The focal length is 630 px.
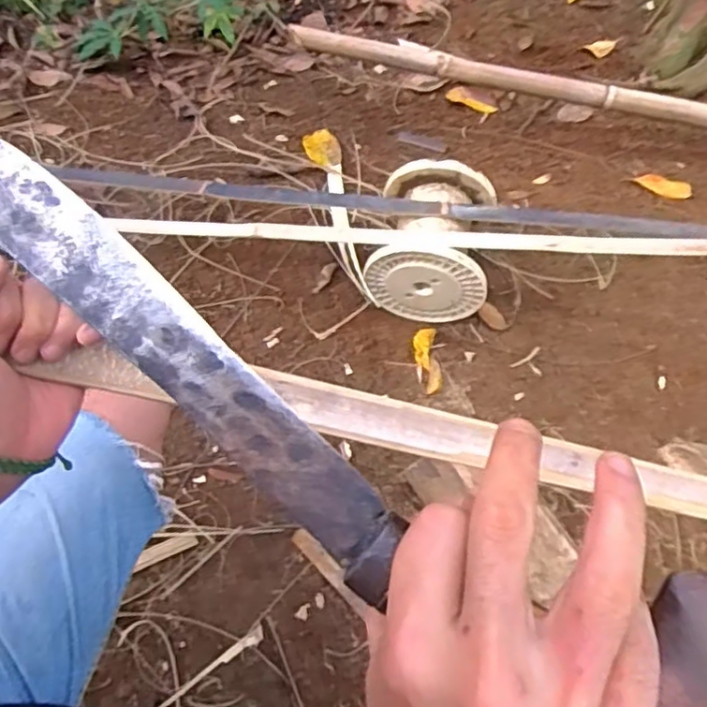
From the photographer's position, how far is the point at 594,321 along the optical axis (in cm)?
115.7

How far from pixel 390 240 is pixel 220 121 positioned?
575mm

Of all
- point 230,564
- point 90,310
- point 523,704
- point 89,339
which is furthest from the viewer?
point 230,564

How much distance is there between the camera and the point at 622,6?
1.70 m

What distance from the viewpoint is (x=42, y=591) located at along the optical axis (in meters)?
0.59

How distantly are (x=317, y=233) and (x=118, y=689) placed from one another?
26.77 inches

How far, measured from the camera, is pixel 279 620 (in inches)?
34.51

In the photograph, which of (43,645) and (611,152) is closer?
(43,645)

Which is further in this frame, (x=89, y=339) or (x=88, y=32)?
(x=88, y=32)

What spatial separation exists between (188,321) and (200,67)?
4.588 ft

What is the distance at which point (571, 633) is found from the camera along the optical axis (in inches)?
8.07

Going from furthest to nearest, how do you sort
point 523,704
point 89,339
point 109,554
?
point 109,554
point 89,339
point 523,704

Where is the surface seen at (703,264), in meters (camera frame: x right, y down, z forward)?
(0.647, -0.171, 1.224)

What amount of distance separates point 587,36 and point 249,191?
3.797 ft

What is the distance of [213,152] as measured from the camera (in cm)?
123.9

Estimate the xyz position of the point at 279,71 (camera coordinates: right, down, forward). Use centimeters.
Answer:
(-18.2, -69.7, 148.6)

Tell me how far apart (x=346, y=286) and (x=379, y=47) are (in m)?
0.49

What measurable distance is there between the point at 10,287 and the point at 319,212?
0.86 metres

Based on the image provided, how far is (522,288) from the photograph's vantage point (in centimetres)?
115.5

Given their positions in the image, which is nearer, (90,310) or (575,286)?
(90,310)

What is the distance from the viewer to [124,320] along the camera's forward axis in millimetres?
253

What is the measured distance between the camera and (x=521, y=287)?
1154mm

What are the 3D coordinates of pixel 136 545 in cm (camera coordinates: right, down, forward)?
(-22.8, 19.8, 67.2)
